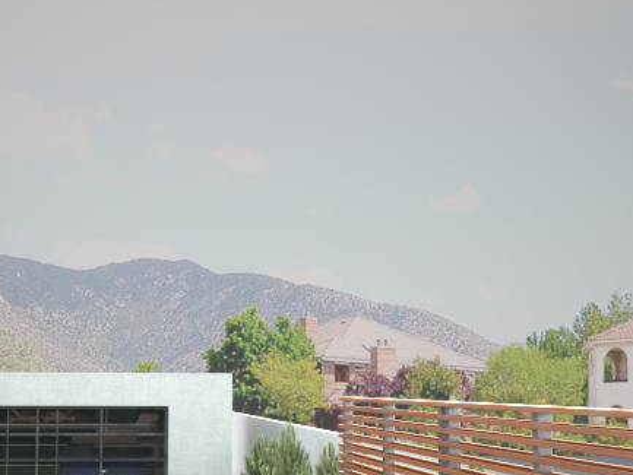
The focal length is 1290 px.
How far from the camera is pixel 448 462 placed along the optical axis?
8.46 metres

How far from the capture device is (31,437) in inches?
987

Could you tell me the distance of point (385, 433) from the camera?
1016 cm

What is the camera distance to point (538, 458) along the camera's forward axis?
6.63 meters

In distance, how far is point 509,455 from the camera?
23.3ft

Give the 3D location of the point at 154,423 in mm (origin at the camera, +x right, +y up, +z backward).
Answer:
(-3233, -3704, -25515)

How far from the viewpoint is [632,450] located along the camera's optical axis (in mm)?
5592

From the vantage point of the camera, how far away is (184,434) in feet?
83.5

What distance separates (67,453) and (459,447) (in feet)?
60.0

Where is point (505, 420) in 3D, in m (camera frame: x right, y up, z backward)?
(1.05, -1.02, -7.26)

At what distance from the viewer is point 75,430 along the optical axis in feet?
82.8

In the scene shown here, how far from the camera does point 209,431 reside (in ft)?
83.7

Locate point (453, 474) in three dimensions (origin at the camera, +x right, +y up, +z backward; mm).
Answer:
(861, -1497, -8187)
